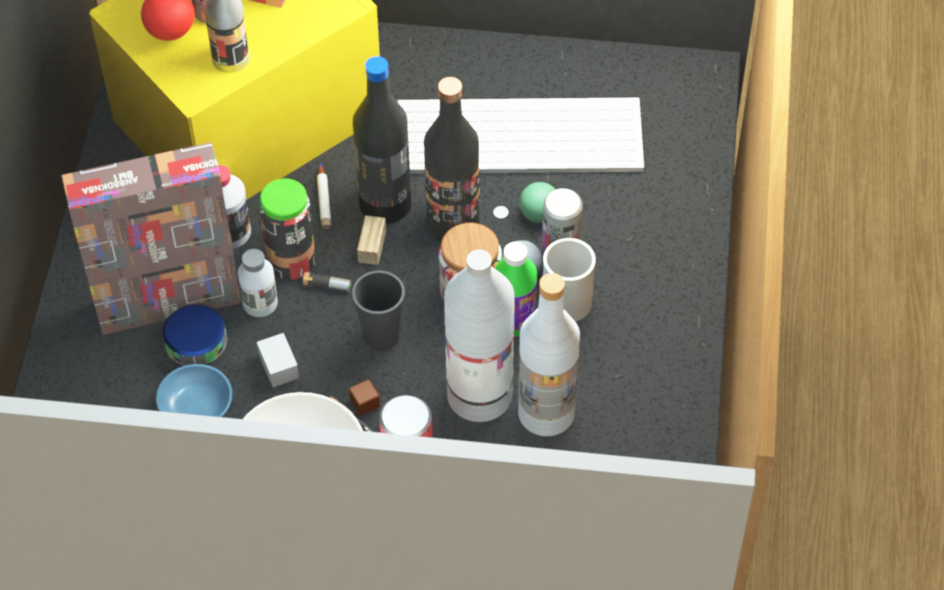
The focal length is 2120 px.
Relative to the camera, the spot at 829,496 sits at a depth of 12ft.
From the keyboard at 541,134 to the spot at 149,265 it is 2ft.
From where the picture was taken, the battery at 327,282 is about 10ft away.
